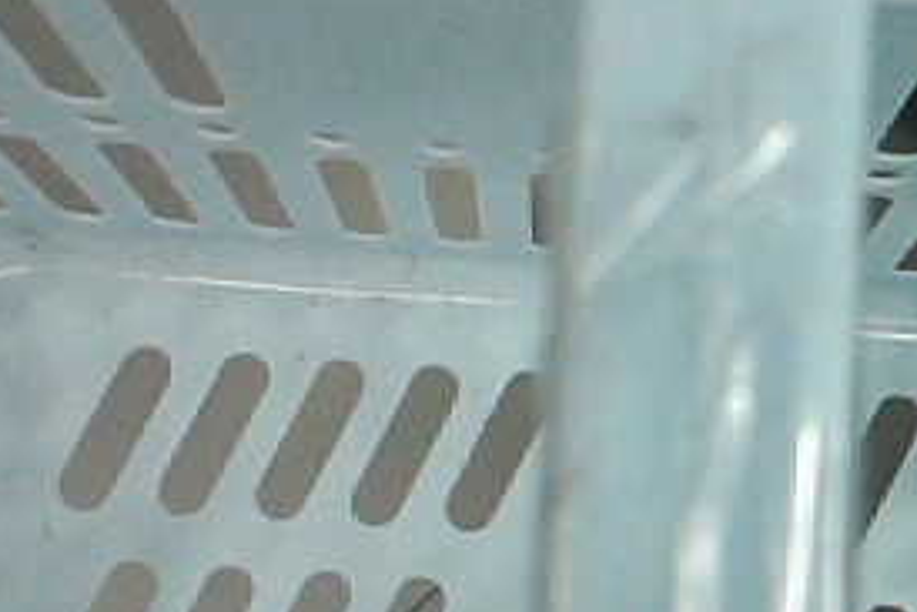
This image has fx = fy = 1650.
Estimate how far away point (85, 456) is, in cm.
30.8
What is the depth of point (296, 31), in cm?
19.2
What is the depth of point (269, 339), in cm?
30.9
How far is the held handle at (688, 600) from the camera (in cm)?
7.9
